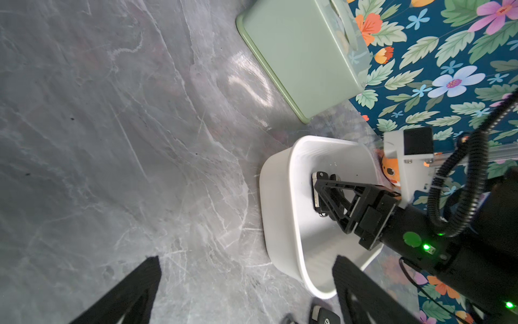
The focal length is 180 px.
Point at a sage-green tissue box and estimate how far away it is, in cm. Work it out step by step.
Position in the image: (302, 56)
Opposite edges: (265, 71), (355, 20)
Size in the image = √((355 − 265)² + (71 − 20)²) = 103 px
True size ≈ 15.5 cm
Depth = focal length × true size / size in the image = 180 × 15.5 / 103 = 27.1 cm
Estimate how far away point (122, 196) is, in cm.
14.7
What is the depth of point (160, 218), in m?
0.161
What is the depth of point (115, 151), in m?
0.149
